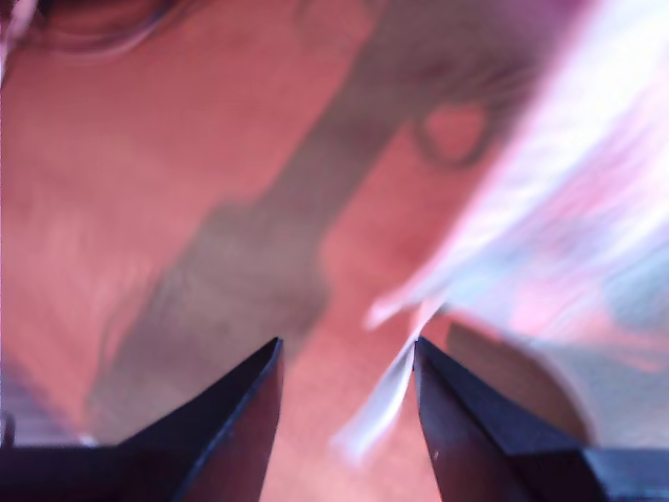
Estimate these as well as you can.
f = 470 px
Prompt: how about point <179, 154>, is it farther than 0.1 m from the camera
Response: yes

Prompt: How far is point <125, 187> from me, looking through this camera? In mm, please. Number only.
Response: 345

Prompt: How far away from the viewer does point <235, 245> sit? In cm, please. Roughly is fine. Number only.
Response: 28

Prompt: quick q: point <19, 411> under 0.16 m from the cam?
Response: no

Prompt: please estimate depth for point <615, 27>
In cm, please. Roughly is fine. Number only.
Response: 22

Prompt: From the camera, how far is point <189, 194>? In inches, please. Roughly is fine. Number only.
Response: 12

